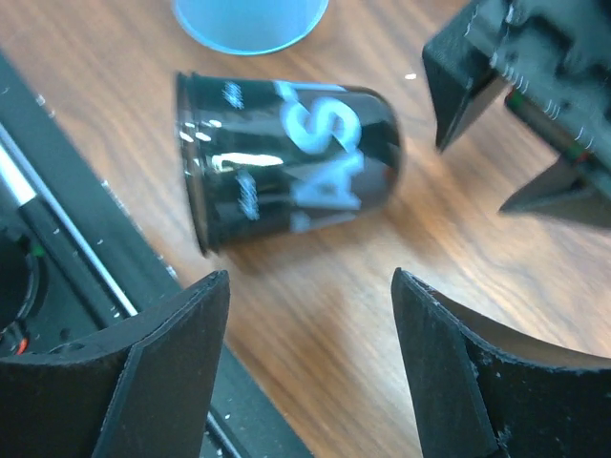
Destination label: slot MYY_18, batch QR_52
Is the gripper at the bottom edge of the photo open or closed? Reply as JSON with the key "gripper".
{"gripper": "open"}
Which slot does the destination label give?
The label gives slot MYY_18.
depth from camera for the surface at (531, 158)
23.6 cm
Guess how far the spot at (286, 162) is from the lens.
15.1 cm
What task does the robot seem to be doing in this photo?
Reaching to grasp a tabletop object
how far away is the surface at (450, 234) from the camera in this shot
22.6 cm
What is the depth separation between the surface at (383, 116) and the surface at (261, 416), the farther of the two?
3.4 cm
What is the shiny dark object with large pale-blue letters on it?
A cup-like container
